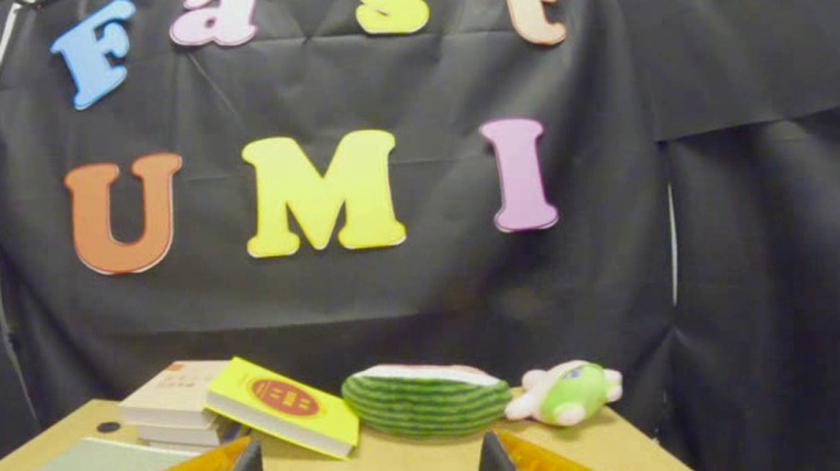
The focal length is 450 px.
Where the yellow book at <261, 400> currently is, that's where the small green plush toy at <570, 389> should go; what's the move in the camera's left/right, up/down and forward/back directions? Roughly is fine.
0.54 m to the left; 0.01 m down; 0.01 m forward
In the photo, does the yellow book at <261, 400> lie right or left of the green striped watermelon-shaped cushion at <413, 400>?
left
